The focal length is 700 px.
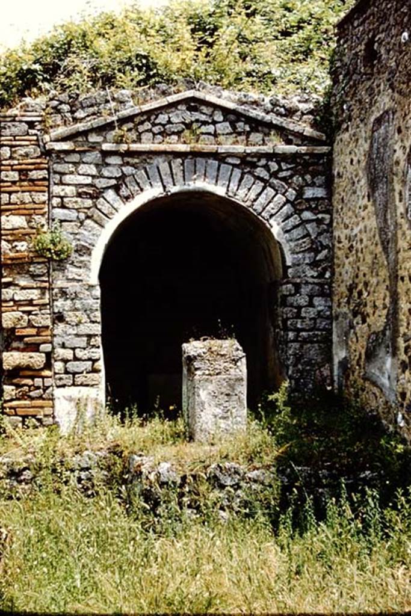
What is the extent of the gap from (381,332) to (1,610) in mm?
4635

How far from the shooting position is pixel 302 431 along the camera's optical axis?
26.3 ft

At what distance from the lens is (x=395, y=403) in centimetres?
722

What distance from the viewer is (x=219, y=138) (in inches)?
352

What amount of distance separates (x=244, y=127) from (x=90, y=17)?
403 cm

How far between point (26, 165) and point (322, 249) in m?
3.89

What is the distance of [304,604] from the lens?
5.24 meters

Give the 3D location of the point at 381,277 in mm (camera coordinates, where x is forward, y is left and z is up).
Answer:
(7621, -1915, 338)

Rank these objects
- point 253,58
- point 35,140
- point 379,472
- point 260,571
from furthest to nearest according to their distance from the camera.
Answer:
point 253,58, point 35,140, point 379,472, point 260,571

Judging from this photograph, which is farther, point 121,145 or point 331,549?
point 121,145

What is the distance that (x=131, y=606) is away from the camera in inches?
207

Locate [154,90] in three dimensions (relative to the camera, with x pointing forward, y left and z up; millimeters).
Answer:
(8945, 646, 2782)

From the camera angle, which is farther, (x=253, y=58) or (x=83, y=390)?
(x=253, y=58)

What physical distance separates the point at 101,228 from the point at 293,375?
10.1ft

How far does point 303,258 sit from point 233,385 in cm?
222

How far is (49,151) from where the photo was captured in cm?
862

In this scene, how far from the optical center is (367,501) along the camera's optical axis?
22.2 feet

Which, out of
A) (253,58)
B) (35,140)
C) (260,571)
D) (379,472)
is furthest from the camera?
(253,58)

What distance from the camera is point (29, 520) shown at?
6883 millimetres

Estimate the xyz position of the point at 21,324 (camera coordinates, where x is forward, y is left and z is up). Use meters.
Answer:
(8.63, 2.27, -0.20)

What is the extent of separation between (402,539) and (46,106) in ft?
21.0

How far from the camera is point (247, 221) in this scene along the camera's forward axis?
9.78 m
